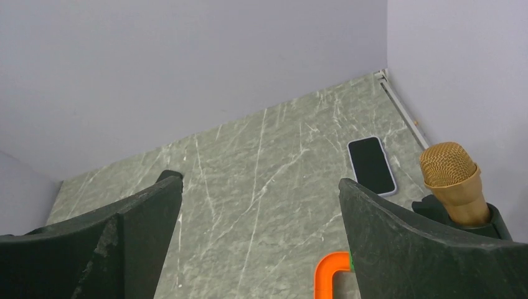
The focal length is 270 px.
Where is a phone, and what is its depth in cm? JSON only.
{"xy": [371, 167], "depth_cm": 59.5}
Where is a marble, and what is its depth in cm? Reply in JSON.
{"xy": [263, 165], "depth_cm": 70.6}
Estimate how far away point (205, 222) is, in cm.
66.3
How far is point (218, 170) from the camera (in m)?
0.747
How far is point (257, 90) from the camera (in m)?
0.775
